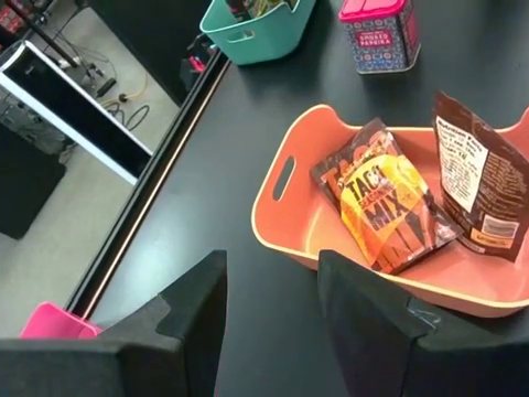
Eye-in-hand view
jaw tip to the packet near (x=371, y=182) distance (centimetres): 22.6
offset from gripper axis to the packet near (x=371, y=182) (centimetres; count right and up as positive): (10.2, -3.4)
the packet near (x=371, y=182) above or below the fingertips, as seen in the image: above
